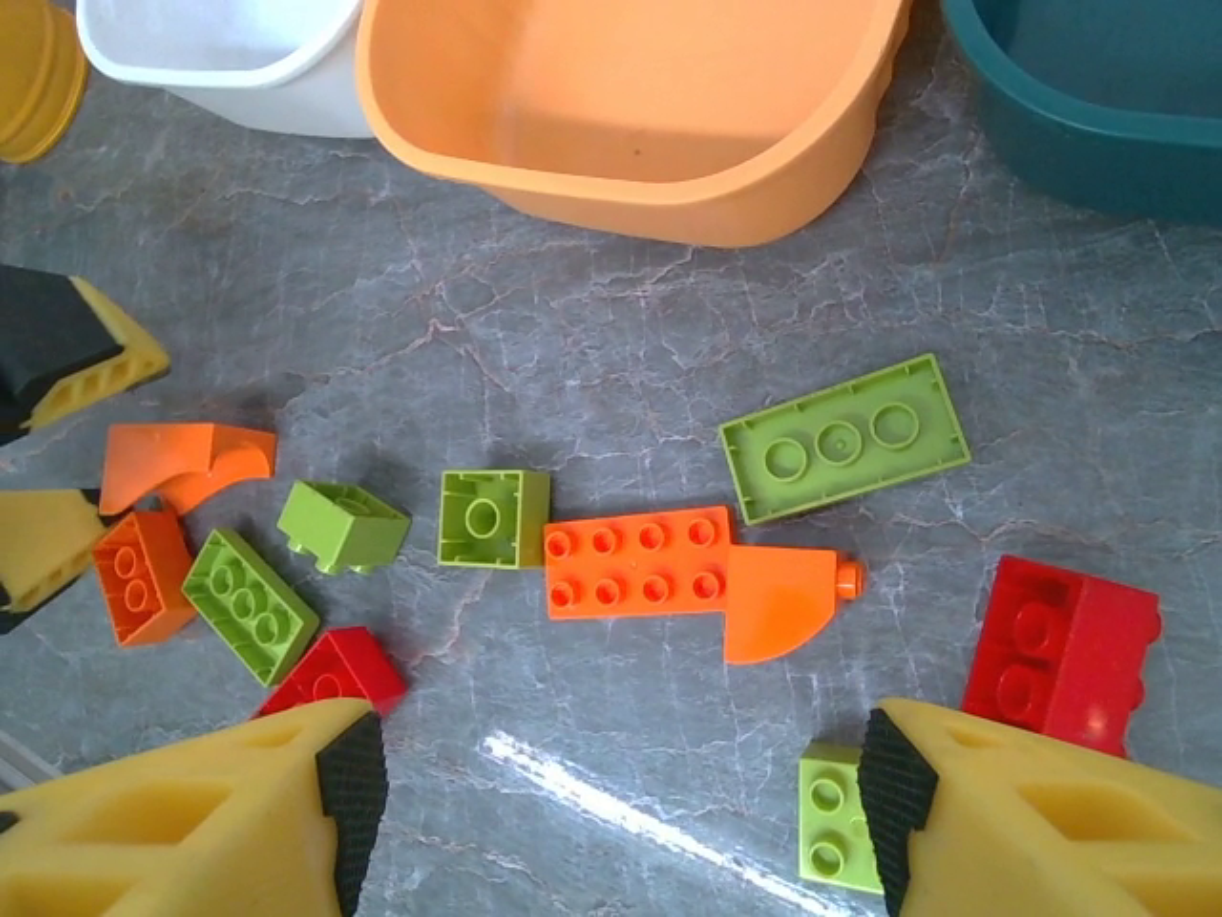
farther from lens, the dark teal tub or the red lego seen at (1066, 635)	The dark teal tub
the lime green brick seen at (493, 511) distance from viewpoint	252 millimeters
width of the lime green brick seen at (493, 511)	36 millimeters
